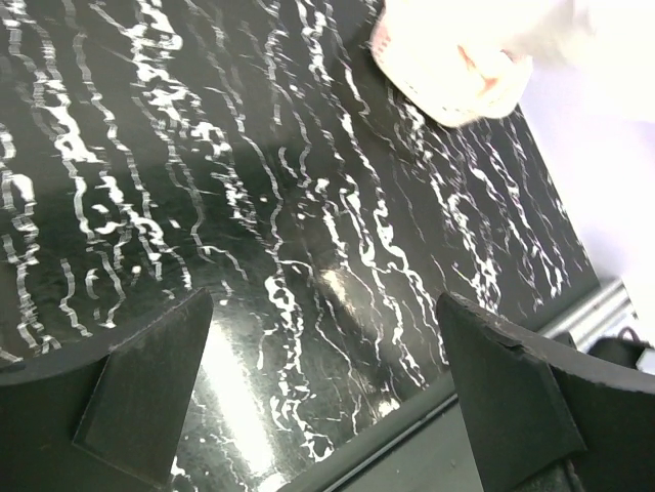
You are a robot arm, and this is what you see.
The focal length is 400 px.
<question>What's the distance from my viewpoint to the spot at pixel x=198, y=120? Answer in inches.</question>
<answer>17.6 inches</answer>
<question>Does the spot at pixel x=205, y=124 appear closer to the camera than the spot at pixel x=560, y=231 in this picture? Reply YES or NO.</question>
<answer>YES</answer>
<question>Does the spot at pixel x=117, y=58 or the spot at pixel x=523, y=126 sit farther from the camera?</question>
<answer>The spot at pixel x=523, y=126</answer>
<question>Please report the distance between the lens and the spot at pixel x=395, y=476. Answer in inches.</question>
<answer>18.0 inches</answer>
<question>the depth at the spot at pixel x=533, y=403? Answer in inches.</question>
<answer>3.2 inches</answer>
